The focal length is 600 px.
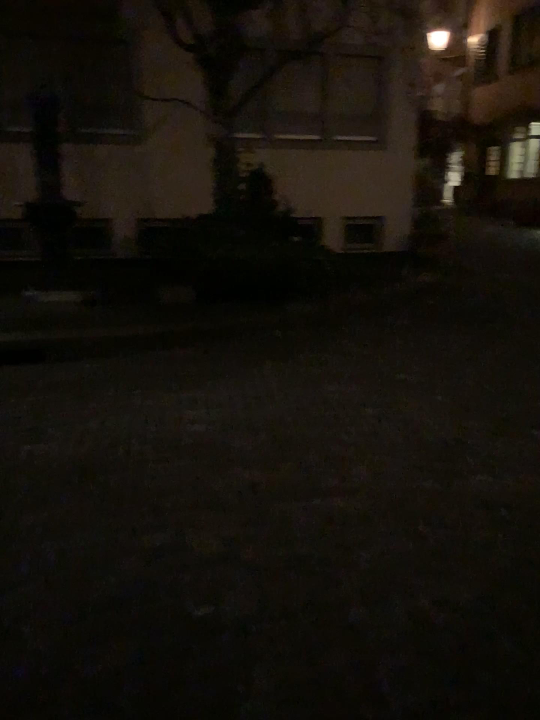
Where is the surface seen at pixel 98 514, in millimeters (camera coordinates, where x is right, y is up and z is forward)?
(-705, -673, 2475)

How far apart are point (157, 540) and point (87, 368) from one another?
95.5 inches

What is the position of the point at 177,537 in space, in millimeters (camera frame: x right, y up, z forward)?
(-357, -721, 2328)

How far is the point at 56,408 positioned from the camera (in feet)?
12.0

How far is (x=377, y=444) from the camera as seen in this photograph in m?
3.18

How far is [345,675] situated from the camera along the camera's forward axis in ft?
5.54

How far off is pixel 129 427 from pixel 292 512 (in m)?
1.25

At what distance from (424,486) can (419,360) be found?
2.03 m

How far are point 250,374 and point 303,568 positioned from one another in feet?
7.46

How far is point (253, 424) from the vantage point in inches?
135

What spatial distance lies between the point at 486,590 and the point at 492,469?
0.97m

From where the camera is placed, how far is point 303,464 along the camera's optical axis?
2953 mm

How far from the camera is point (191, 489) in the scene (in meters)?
2.69

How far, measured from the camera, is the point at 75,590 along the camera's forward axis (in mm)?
2014

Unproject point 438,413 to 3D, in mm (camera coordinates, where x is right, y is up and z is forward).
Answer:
(1020, -368, 3590)

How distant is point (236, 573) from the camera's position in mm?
2113

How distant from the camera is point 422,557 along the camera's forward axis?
7.29 ft
